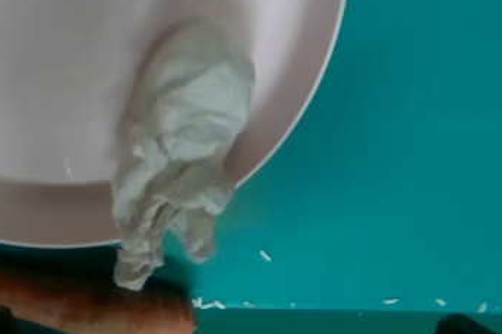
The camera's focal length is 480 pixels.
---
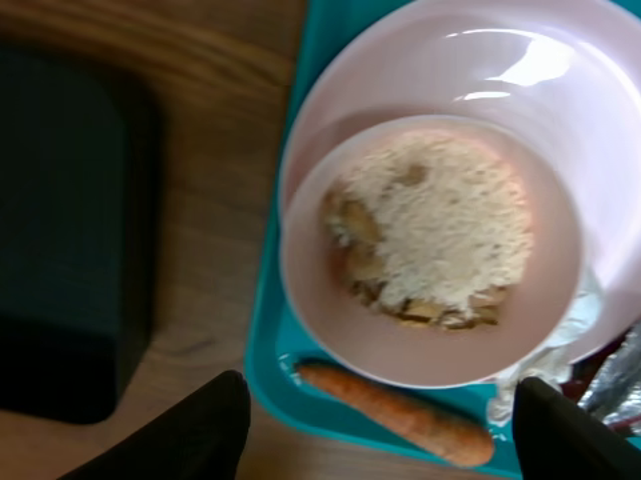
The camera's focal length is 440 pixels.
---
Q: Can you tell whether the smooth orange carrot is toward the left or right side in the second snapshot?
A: right
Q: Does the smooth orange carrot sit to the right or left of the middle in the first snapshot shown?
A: left
